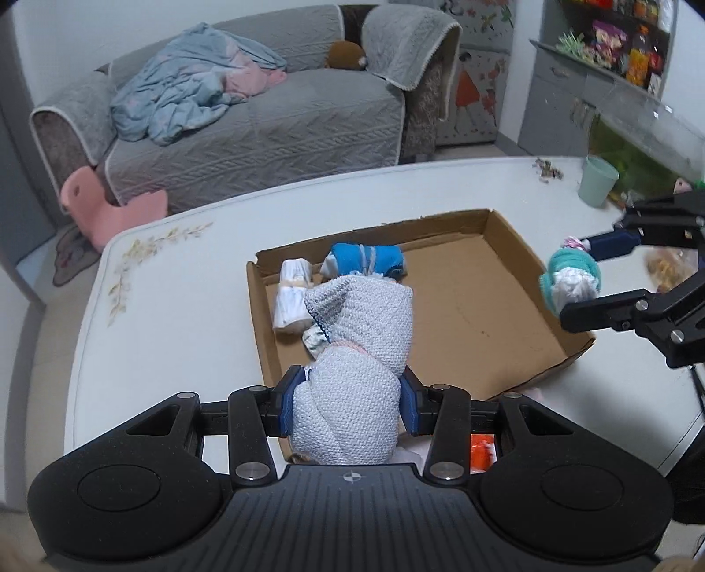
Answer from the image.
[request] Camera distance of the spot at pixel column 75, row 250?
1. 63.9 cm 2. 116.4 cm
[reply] 2. 116.4 cm
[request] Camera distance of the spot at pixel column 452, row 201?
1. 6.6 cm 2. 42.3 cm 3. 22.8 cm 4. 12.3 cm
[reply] 2. 42.3 cm
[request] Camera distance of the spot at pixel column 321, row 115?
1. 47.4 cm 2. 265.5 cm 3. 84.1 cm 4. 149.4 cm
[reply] 3. 84.1 cm
